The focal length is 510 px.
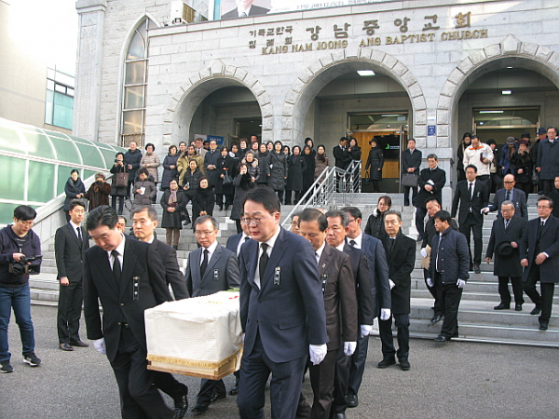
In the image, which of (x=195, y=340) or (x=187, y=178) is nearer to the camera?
(x=195, y=340)

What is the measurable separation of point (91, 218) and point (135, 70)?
21283 millimetres

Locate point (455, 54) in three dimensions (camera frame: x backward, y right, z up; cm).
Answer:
(-1577, 542, 479)

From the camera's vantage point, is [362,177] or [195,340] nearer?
[195,340]

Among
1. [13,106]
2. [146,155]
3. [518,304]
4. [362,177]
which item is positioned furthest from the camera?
[13,106]

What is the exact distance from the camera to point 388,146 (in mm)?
20469

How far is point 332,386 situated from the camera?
4.17 metres

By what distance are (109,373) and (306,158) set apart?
10117 mm

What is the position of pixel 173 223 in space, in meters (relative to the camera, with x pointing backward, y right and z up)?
(-12.46, -2.58, -0.35)

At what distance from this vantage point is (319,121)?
21.0m

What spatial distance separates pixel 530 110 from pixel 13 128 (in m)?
17.9

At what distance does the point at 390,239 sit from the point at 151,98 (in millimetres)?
14848

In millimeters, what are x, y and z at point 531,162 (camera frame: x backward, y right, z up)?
(-13781, 6802, 1270)

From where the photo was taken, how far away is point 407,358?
6438 mm

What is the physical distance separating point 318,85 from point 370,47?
7.28ft

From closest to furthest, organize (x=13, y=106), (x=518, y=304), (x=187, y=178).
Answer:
(x=518, y=304) → (x=187, y=178) → (x=13, y=106)

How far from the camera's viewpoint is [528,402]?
508 cm

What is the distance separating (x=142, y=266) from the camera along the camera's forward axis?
13.4 ft

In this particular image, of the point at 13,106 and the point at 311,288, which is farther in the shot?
the point at 13,106

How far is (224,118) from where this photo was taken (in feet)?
74.3

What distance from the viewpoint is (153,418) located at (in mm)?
3938

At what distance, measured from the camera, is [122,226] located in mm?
5930

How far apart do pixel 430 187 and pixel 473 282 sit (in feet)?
8.01
